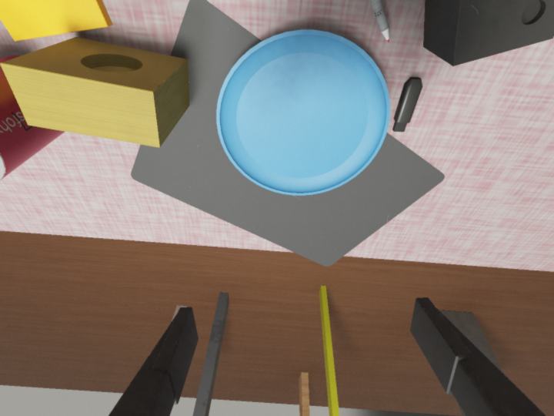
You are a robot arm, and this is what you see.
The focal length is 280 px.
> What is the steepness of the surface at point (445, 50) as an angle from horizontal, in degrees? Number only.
90
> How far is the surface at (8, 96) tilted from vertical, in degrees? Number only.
0
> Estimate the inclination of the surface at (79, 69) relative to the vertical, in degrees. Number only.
2
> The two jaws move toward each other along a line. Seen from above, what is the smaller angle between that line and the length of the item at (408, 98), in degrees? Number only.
87
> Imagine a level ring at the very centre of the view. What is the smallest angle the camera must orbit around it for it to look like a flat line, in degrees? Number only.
48
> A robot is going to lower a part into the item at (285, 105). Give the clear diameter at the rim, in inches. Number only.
7
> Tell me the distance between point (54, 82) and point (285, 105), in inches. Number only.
7
